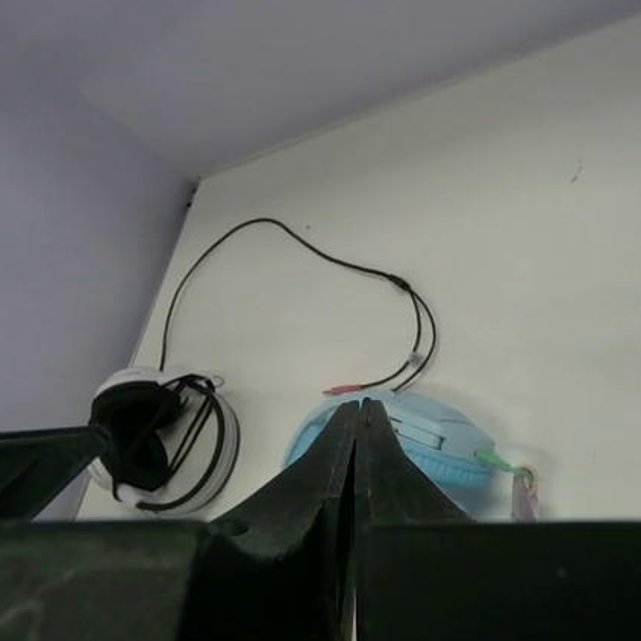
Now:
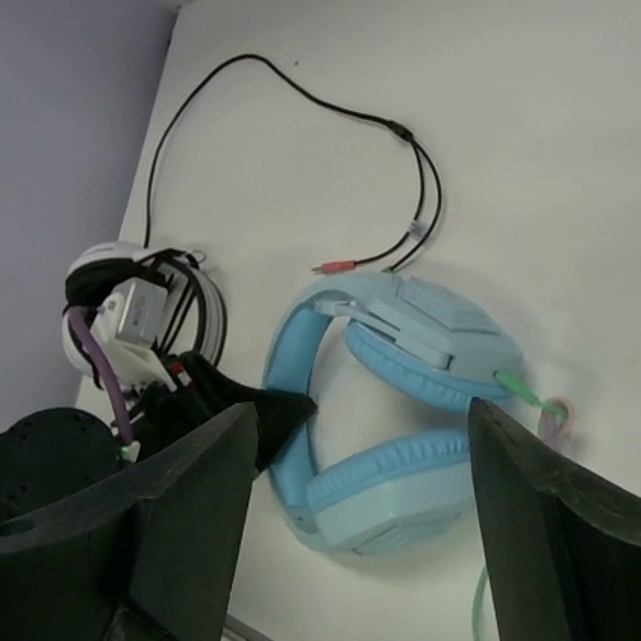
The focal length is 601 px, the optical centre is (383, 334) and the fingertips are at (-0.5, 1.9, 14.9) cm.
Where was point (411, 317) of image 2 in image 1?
[409, 412]
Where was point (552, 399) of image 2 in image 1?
[520, 466]
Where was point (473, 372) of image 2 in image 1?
[459, 451]
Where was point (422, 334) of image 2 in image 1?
[418, 422]
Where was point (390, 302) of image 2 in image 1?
[392, 404]
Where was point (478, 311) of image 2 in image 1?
[462, 413]
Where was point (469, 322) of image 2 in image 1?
[453, 416]
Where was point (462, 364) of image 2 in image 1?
[451, 444]
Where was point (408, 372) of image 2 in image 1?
[409, 452]
